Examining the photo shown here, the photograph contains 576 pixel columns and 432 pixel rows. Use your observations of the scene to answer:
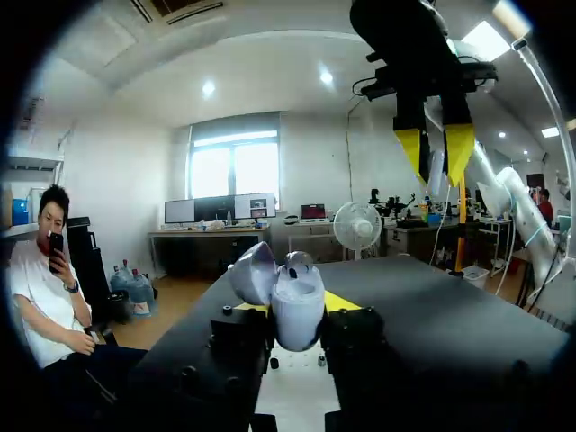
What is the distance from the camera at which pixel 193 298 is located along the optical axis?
1760mm

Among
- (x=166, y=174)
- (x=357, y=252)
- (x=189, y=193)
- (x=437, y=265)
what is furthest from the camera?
(x=189, y=193)

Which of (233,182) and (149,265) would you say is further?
(233,182)

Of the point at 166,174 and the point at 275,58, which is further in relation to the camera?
the point at 166,174

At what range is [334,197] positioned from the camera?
110.83 inches

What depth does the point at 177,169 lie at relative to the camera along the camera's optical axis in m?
2.709

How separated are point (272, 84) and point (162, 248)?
9.361 feet

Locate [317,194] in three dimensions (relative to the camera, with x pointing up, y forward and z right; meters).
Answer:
(0.380, 2.824, 0.310)

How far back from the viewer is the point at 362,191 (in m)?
2.767

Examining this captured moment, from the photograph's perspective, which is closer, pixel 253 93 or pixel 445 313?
pixel 445 313

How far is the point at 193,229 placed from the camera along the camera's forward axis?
7.177 feet

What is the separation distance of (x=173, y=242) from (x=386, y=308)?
10.130ft

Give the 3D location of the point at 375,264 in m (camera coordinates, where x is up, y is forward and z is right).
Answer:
(-0.151, 0.600, 0.272)

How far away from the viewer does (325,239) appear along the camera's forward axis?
247.2 centimetres

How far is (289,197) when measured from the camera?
283.2 cm

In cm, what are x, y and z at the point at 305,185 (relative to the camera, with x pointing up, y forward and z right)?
(51.6, 282.5, 13.5)

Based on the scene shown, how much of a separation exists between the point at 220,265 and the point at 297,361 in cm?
280.2

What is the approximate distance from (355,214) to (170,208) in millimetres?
2583

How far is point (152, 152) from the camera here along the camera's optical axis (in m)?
2.115

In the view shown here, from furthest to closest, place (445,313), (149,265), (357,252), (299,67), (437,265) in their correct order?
(149,265) → (299,67) → (437,265) → (357,252) → (445,313)

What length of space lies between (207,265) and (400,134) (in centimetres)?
312.9

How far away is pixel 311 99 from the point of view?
2416mm

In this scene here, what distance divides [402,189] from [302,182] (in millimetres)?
1620
